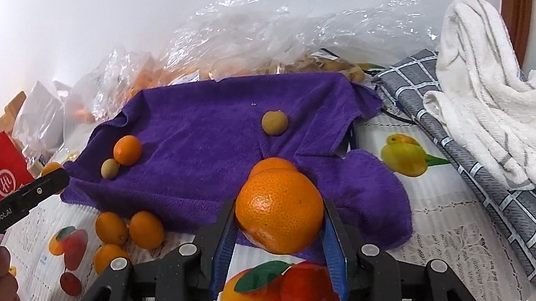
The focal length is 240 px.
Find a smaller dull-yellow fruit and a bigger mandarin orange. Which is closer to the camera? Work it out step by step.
Smaller dull-yellow fruit: pixel (275, 122), depth ≈ 24.4 cm
Bigger mandarin orange: pixel (279, 205), depth ≈ 9.4 cm
Comparison: 9.4 < 24.4
Closer to the camera: bigger mandarin orange
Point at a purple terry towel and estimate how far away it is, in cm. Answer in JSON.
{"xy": [202, 138], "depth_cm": 27.1}
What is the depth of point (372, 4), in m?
0.324
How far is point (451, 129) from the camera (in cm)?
17.9
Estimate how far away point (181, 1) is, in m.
0.347
